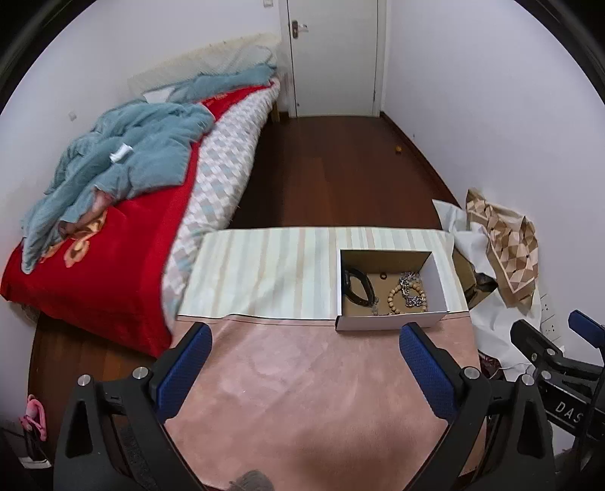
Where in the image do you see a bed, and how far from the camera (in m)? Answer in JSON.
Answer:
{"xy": [114, 227], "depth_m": 0.479}

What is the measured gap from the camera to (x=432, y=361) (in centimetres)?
7.9

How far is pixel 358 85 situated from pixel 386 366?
2.368 metres

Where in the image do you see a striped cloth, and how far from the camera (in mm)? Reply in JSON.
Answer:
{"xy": [265, 272], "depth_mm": 448}

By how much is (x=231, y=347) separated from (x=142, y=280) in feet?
0.755

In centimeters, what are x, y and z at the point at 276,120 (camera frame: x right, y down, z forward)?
(-26.6, -132.6, 196.9)

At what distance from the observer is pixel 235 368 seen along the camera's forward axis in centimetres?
33.8

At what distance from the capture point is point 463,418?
0.046 meters

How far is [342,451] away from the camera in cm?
25.2

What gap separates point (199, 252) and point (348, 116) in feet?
7.315

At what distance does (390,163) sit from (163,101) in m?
1.958

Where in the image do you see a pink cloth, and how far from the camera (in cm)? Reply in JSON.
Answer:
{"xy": [303, 397], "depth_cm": 31.0}

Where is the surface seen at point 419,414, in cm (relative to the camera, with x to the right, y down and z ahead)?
(18.4, 25.4, 27.3)

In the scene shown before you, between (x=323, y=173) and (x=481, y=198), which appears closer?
(x=481, y=198)

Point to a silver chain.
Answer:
(414,289)

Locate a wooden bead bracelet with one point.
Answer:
(395, 298)

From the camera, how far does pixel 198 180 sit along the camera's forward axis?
60.9 cm

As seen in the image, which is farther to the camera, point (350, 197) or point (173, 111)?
point (350, 197)

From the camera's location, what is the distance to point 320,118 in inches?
79.05

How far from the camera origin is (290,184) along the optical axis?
1.341m

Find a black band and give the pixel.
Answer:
[357,289]

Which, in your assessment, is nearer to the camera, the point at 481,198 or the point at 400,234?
the point at 400,234

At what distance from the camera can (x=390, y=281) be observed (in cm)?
42.3
